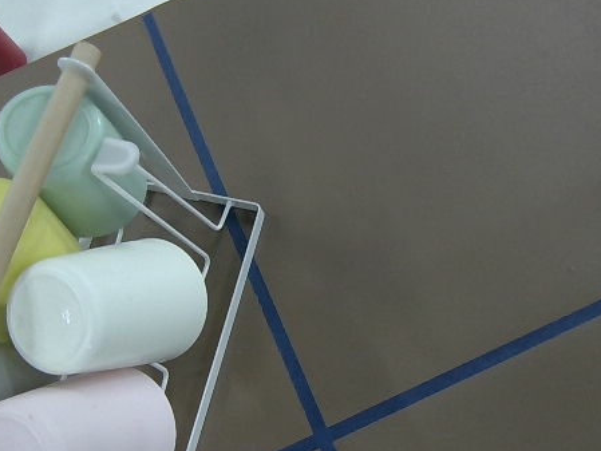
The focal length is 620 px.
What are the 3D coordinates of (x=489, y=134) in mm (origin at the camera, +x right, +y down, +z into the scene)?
(144, -70, 472)

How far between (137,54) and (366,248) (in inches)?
10.62

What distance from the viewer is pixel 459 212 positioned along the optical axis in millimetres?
454

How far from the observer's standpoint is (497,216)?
0.45 m

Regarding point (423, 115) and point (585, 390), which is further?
point (423, 115)

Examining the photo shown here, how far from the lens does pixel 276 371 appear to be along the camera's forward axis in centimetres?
43.6

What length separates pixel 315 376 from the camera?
0.43m

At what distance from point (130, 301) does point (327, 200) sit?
19.9 centimetres

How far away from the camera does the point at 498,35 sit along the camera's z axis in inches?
19.79

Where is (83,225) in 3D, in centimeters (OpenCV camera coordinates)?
(-13.0, 0.0, 38.6)

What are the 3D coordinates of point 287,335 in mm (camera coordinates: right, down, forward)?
(-10, 79, 445)

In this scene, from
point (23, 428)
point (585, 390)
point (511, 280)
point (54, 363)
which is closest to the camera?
point (23, 428)

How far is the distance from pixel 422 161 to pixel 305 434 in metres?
0.22

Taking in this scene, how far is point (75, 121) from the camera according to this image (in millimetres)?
342

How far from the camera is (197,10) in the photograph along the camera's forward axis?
56.6cm

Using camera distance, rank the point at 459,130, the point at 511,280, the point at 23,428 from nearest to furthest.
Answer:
1. the point at 23,428
2. the point at 511,280
3. the point at 459,130

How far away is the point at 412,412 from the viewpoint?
0.41 metres

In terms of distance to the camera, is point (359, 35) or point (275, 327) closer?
point (275, 327)

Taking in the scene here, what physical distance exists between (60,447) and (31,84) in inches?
15.10

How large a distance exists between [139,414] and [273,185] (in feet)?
0.71

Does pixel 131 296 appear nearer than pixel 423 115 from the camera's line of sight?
Yes

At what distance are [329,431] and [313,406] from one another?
0.02 m

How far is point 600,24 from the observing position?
490 mm
